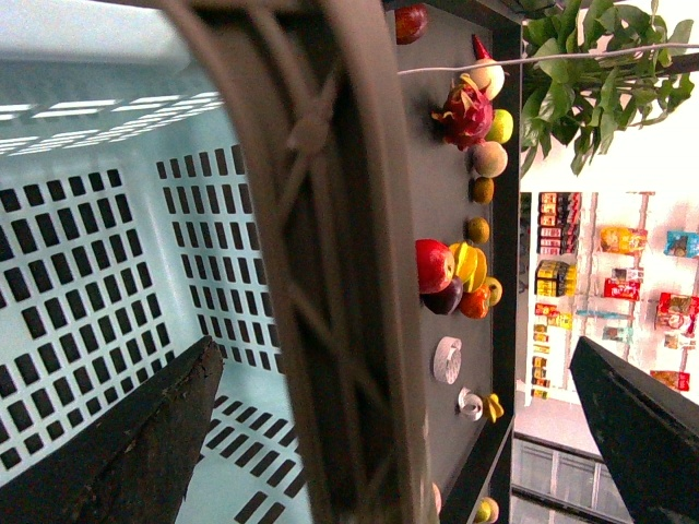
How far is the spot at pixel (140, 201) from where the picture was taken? Roughly 13.4 in.
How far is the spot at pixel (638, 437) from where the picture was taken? Roughly 3.1 in.
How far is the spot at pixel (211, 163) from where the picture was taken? Roughly 12.2 in.
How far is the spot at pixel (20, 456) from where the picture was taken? Roughly 11.3 in.
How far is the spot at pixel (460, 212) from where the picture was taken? Roughly 40.4 in.
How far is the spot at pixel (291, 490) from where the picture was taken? Roughly 11.5 in.
